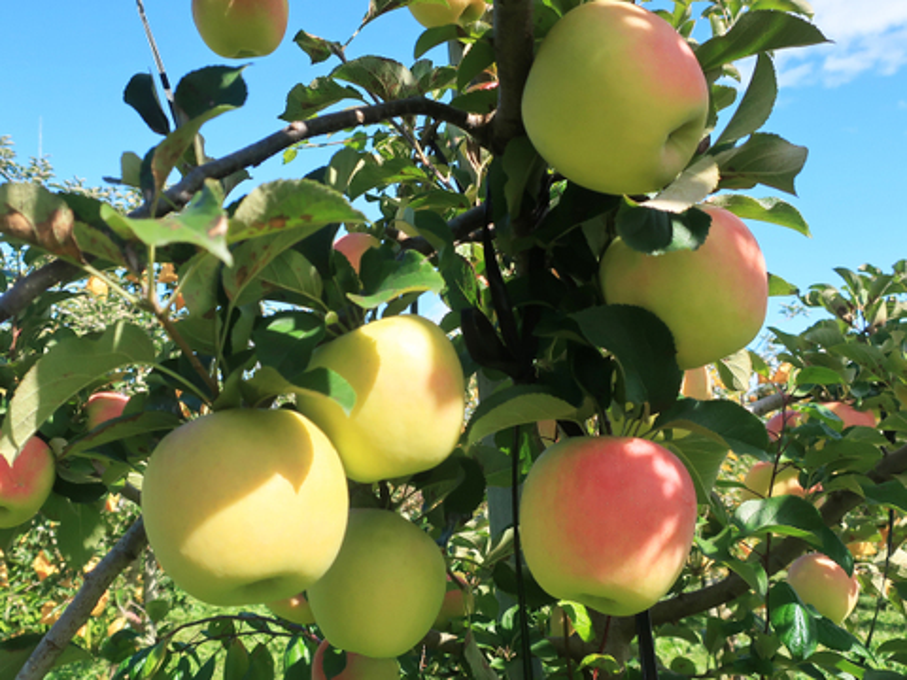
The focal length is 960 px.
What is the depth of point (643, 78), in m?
0.409
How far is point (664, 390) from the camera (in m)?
0.441
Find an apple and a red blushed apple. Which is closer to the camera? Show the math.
Apple: at (244, 505), depth ≈ 37.7 cm
Red blushed apple: at (607, 522), depth ≈ 43.5 cm
Comparison: 37.7 < 43.5
Closer: apple
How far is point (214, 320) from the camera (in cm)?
42.7
